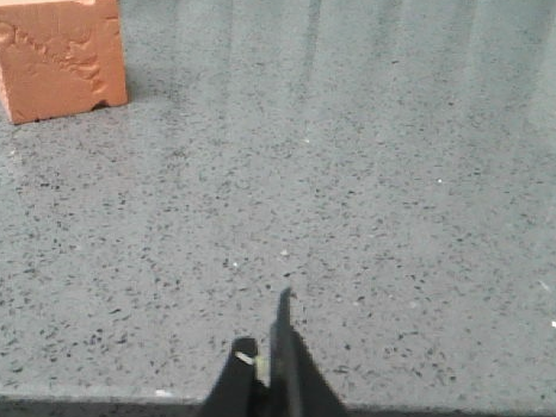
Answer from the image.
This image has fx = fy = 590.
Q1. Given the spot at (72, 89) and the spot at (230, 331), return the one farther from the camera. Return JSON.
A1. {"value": "spot at (72, 89)"}

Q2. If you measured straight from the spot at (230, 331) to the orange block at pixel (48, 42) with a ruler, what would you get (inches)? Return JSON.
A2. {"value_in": 7.3}

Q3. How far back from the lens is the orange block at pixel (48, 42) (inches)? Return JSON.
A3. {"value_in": 11.5}

